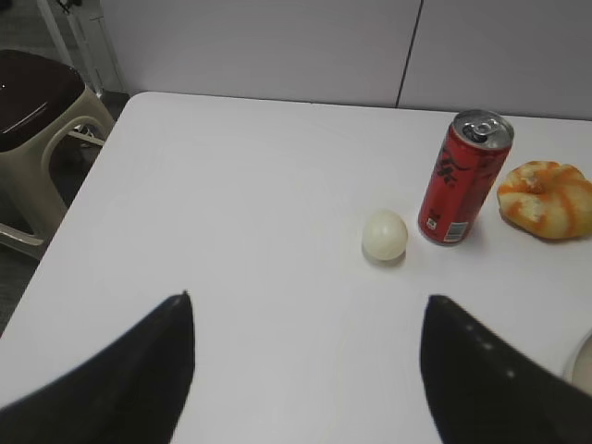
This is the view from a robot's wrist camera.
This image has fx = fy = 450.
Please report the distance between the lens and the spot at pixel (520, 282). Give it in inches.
18.2in

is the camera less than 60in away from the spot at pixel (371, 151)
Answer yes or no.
Yes

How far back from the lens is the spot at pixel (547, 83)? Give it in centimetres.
61.3cm

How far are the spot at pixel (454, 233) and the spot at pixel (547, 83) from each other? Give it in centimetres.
29.3cm

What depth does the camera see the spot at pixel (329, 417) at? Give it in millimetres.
373mm

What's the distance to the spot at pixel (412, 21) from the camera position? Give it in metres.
0.563m

